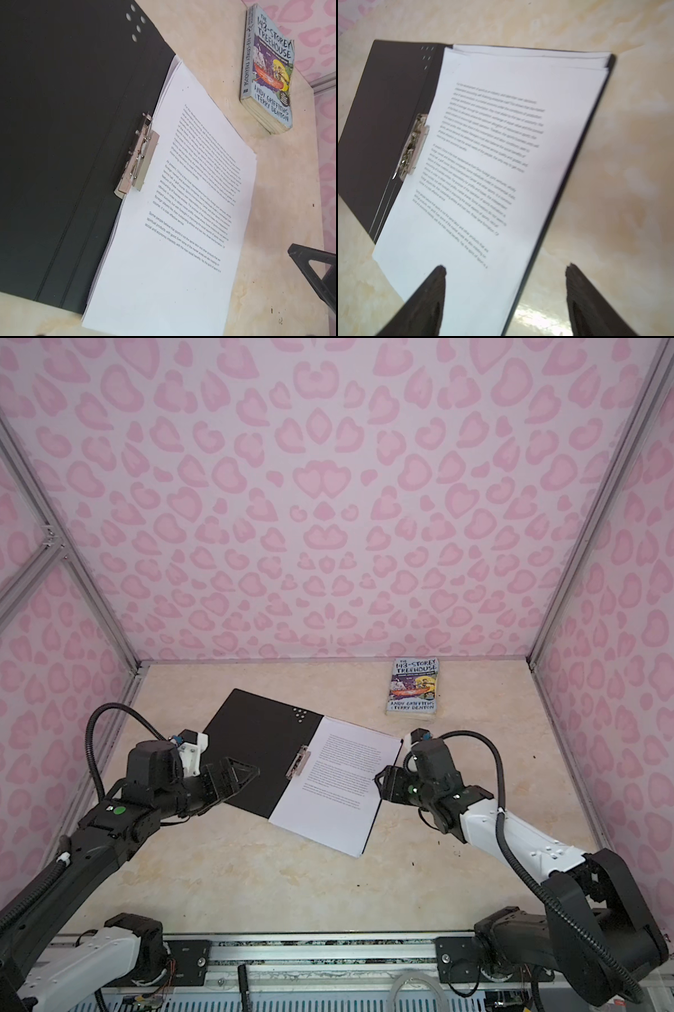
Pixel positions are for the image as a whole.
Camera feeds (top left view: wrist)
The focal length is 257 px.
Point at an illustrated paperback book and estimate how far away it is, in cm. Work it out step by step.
Pixel: (268, 69)
Edges: (265, 128), (269, 17)
Apparent size = √((269 − 265)² + (128 − 17)²) = 111 px
Actual size ≈ 21.6 cm
Distance = focal length × actual size ÷ apparent size = 257 × 21.6 ÷ 111 = 50.0 cm
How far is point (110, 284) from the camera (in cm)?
24.2
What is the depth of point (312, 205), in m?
0.663
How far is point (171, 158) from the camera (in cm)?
30.7
